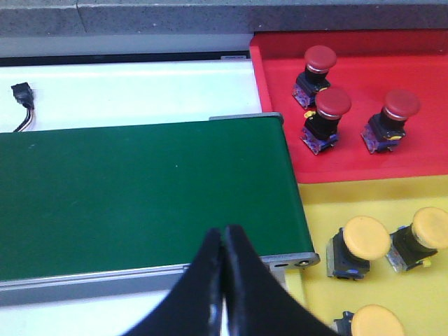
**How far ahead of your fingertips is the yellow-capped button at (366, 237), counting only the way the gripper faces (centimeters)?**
14.7 cm

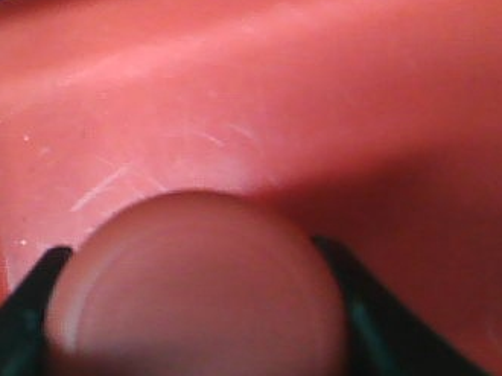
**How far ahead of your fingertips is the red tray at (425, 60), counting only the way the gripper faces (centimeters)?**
6.9 cm

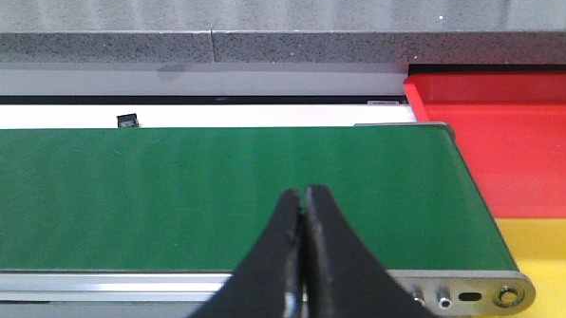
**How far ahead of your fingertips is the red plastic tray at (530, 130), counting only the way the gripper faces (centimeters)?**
35.1 cm

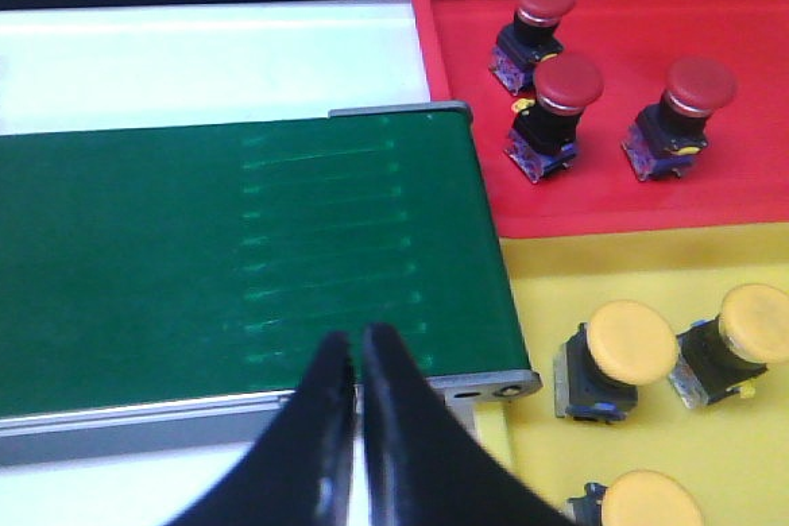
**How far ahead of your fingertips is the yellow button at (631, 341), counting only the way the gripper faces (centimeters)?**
14.8 cm

